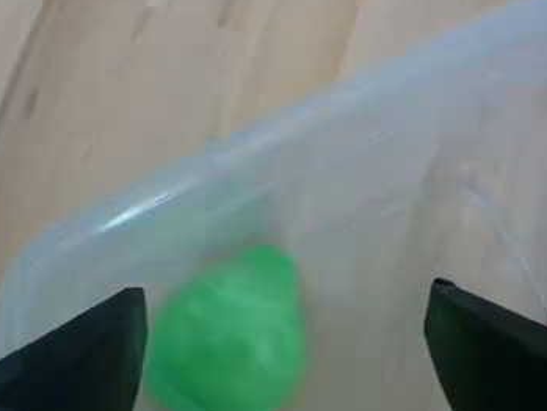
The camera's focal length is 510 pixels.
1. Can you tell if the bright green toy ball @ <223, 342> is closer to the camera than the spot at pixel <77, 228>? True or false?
true
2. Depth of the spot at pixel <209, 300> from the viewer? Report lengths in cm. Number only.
15.3
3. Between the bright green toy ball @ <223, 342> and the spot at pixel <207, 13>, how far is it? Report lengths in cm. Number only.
14.6
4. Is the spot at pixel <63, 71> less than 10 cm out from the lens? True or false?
false
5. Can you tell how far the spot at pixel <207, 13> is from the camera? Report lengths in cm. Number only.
22.2
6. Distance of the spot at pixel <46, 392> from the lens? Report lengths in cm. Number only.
6.1
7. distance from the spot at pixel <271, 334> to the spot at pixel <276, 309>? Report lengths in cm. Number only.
0.8
